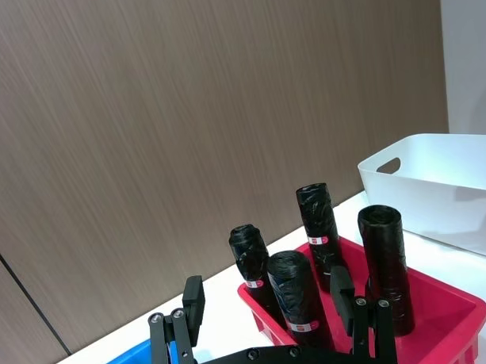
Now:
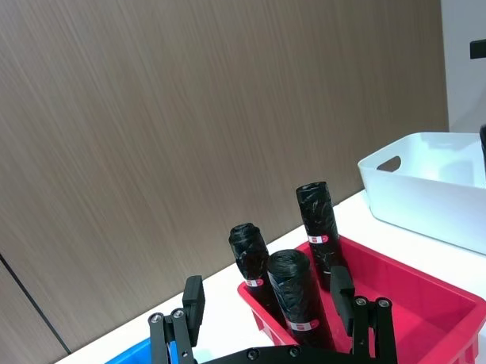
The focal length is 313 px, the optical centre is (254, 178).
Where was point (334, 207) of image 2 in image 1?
[335, 208]
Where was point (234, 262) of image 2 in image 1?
[234, 263]
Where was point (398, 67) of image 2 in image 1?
[398, 69]
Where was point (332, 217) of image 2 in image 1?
[332, 218]
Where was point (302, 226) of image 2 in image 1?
[302, 227]
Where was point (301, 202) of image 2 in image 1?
[301, 203]
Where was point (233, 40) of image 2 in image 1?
[233, 42]
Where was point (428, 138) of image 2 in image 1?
[428, 139]
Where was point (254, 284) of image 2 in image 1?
[254, 285]
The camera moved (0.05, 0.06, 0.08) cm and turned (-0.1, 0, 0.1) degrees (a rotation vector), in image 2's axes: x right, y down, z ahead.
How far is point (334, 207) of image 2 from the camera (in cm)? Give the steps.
In image 1: (335, 208)
Lens distortion: small
Corrected for the turn = (335, 208) rotated by (0.1, 0, -0.1) degrees = (335, 207)
Disparity in x = 335 - 334 = 1 px, too small to triangulate
Depth by eye ~ 70.7 cm
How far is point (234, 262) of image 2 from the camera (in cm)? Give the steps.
In image 1: (234, 263)
Lens distortion: small
Corrected for the turn = (234, 263) rotated by (0.1, 0, -0.1) degrees = (234, 262)
Disparity in x = 234 - 234 = 0 px, too small to triangulate
Depth by eye ~ 62.4 cm
